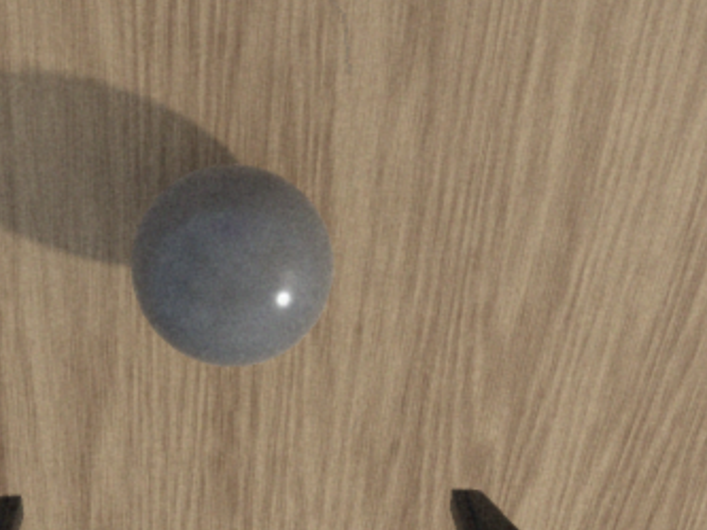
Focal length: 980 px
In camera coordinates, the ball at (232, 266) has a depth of 0.18 meters.
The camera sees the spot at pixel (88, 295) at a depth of 0.23 meters.
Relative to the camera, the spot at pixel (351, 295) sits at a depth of 0.24 meters.
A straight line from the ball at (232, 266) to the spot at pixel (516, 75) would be 0.08 meters long.
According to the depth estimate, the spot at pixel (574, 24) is 0.21 meters from the camera.
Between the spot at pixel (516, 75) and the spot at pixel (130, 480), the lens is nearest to the spot at pixel (516, 75).
